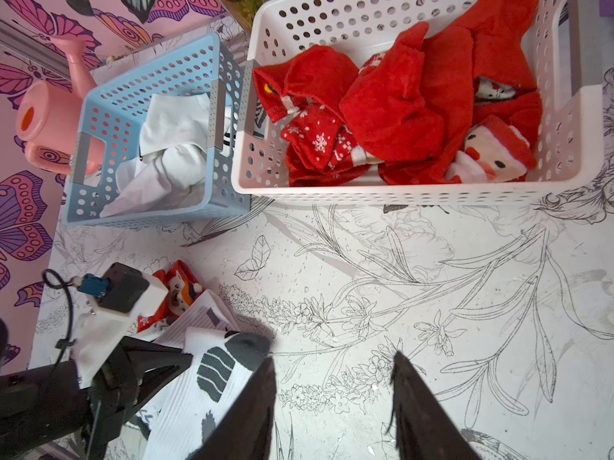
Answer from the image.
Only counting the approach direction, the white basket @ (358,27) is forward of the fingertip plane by 30 centimeters.
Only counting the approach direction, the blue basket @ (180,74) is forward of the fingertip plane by 37 centimeters.
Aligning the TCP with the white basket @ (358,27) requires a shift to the right.
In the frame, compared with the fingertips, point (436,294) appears higher.
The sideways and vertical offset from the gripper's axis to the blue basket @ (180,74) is 23 centimeters left and 10 centimeters up.
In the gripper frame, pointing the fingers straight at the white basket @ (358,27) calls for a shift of 3 centimeters right and 15 centimeters up.
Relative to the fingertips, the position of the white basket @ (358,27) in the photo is higher.
